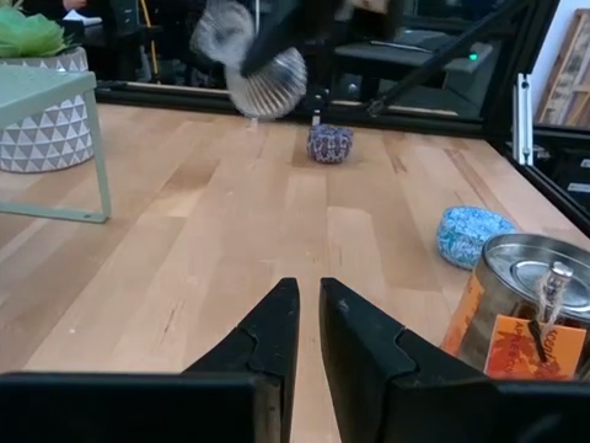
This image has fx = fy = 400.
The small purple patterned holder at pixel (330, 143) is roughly 58 mm across.
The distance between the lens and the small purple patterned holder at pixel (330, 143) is 530 mm.
